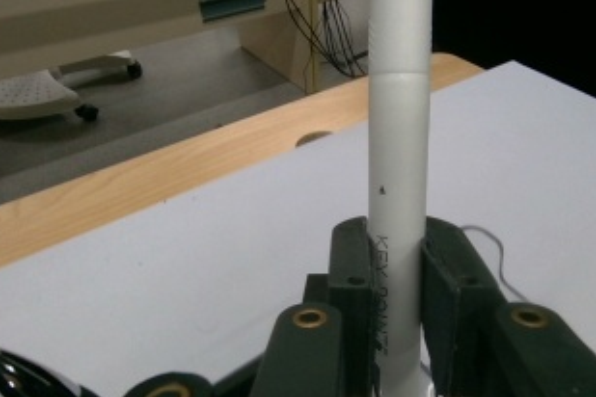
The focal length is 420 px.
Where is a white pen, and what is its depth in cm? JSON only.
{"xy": [398, 172], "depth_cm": 8.9}
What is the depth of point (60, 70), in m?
1.648
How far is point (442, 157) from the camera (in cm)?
34.7
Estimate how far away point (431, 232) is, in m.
0.098
